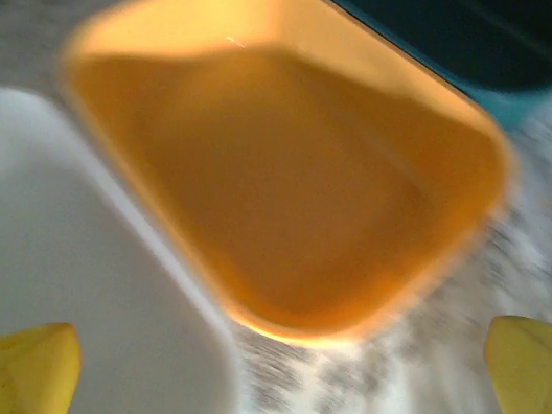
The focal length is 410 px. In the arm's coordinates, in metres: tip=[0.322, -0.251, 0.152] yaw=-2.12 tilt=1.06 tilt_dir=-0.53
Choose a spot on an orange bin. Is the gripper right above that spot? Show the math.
Orange bin: at (305, 162)
Spot straight below the gripper: (290, 409)
Gap right in the picture ≈ 0.014 m
Gap up in the picture ≈ 0.146 m
Picture right, in the arm's axes = (cos(yaw), sin(yaw)) = (cos(-2.12), sin(-2.12)) = (-0.522, -0.853)
Picture up, in the arm's axes = (-sin(yaw), cos(yaw)) = (0.853, -0.522)
Move = gap right × picture right + gap up × picture up = 0.014 × (-0.522, -0.853) + 0.146 × (0.853, -0.522) = (0.117, -0.088) m
Target = tip + move = (0.322, -0.251) + (0.117, -0.088) = (0.439, -0.339) m
Distance to move = √(0.117² + (-0.088)²) = 0.146 m
Lined up (within 0.02 m)? 0.146 ≥ 0.02, so no
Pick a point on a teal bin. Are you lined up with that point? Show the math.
Teal bin: at (503, 18)
Spot straight below the gripper: (290, 409)
Gap right in the picture ≈ 0.183 m
Gap up in the picture ≈ 0.281 m
Picture right, in the arm's axes = (cos(yaw), sin(yaw)) = (cos(-2.12), sin(-2.12)) = (-0.522, -0.853)
Picture up, in the arm's axes = (-sin(yaw), cos(yaw)) = (0.853, -0.522)
Move = gap right × picture right + gap up × picture up = 0.183 × (-0.522, -0.853) + 0.281 × (0.853, -0.522) = (0.144, -0.303) m
Target = tip + move = (0.322, -0.251) + (0.144, -0.303) = (0.466, -0.554) m
Distance to move = √(0.144² + (-0.303)²) = 0.335 m
Lined up (within 0.02 m)? 0.335 ≥ 0.02, so no
